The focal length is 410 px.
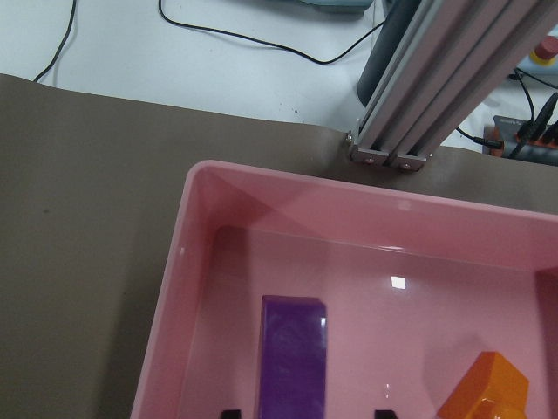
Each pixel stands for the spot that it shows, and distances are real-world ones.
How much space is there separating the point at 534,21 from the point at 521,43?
1.5 centimetres

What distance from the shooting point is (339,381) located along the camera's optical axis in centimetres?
30.9

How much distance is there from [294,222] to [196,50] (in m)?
0.329

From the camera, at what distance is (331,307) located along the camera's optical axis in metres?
0.326

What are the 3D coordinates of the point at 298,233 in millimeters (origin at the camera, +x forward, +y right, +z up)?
(339, 16, -18)

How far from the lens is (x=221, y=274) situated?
0.327 m

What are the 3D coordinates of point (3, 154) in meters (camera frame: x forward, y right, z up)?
(0.349, -0.239, 0.050)

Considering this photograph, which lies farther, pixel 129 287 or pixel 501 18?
pixel 129 287

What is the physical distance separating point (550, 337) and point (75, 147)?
43.4 cm

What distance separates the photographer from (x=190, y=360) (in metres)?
0.304

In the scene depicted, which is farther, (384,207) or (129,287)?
(129,287)

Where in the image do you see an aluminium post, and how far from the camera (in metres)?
(437,87), 0.263 metres

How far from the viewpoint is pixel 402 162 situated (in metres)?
0.358

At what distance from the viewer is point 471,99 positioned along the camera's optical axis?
0.891ft

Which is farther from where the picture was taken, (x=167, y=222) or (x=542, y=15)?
(x=167, y=222)

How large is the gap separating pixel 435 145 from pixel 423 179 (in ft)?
0.151

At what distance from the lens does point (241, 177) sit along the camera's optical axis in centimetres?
25.7

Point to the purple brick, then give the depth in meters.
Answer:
(292, 358), 0.280 meters

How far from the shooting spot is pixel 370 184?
0.364 m
